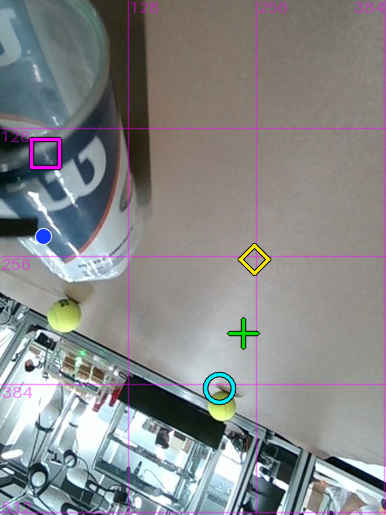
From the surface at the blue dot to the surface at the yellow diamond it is 18.3 centimetres.
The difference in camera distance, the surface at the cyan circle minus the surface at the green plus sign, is 60.6 centimetres.
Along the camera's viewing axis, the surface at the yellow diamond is 33.4 centimetres out.
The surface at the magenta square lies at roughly 13.8 centimetres from the camera.
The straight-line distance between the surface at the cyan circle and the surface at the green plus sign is 64.9 centimetres.
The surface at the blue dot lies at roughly 18.6 centimetres from the camera.
